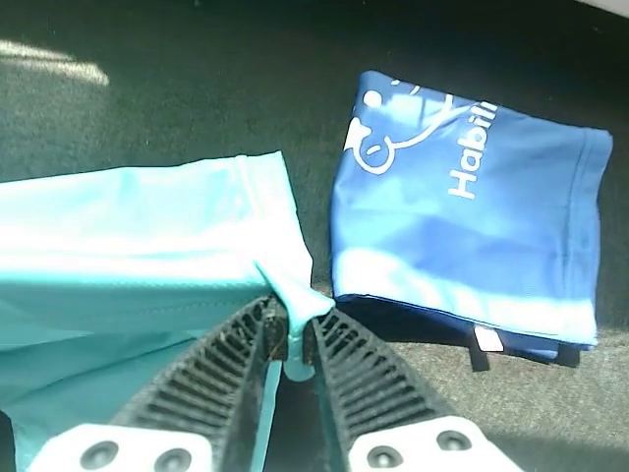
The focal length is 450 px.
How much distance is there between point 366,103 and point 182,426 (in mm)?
249

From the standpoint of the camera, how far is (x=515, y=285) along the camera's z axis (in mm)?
274

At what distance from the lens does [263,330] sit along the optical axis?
0.397ft

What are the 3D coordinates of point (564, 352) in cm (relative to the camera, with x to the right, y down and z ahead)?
(16.5, 8.0, 29.2)

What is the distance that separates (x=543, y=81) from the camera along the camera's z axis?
14.25 inches

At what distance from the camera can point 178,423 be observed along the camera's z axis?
0.279 feet

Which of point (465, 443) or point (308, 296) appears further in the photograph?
point (308, 296)

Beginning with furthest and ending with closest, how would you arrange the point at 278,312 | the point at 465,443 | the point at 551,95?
the point at 551,95 → the point at 278,312 → the point at 465,443

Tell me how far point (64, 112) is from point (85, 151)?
29mm

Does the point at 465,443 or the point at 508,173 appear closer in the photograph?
the point at 465,443

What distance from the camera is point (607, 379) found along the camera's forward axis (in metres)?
0.294

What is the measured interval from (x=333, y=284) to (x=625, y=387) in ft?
0.708

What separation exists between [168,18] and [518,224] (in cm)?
27.0

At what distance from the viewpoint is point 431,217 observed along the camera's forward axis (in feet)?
0.895

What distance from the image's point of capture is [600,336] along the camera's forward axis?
0.992ft

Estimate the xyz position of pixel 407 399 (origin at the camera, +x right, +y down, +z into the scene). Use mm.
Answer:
(20, 34, 91)

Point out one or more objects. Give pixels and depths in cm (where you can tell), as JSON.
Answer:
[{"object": "turquoise shirt", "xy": [138, 255]}, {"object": "folded blue shirt", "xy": [472, 236], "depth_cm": 27.9}]

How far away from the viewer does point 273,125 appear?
295 mm
